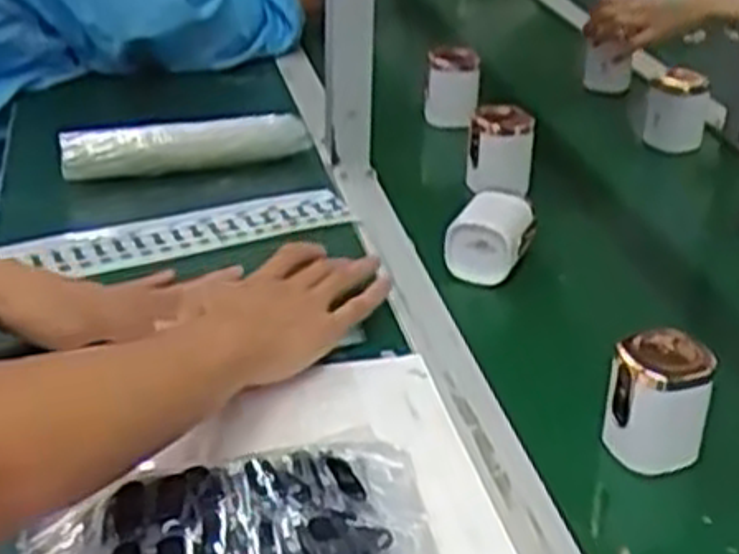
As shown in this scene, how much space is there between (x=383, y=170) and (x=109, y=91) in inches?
17.14

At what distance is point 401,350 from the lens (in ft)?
2.53

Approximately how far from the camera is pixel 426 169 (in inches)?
48.31

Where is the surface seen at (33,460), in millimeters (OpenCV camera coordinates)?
(-145, 79, 482)

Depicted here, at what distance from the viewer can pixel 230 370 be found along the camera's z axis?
67.4cm

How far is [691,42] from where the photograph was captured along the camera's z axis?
145.6 cm

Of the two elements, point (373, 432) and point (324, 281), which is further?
point (324, 281)

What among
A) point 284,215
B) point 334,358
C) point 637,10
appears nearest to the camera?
point 334,358

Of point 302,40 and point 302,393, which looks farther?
point 302,40

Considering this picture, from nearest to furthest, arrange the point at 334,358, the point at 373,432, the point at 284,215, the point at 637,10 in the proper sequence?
1. the point at 373,432
2. the point at 334,358
3. the point at 284,215
4. the point at 637,10

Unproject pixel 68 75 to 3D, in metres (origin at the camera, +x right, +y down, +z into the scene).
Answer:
(-0.346, -0.232, 1.293)

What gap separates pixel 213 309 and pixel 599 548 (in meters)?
0.29

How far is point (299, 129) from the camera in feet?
3.51

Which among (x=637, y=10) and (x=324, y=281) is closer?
(x=324, y=281)

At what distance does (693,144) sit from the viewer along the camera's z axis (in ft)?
3.79

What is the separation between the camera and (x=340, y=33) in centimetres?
97.8

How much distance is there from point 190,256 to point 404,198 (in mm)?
311

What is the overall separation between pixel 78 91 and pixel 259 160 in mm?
346

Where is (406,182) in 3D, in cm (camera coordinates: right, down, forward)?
(3.7, -9.5, 111.0)

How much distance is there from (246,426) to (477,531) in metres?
0.17

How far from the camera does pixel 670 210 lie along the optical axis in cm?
118.5

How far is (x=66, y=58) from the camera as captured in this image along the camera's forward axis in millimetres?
1273

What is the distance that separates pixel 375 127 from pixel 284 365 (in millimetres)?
384
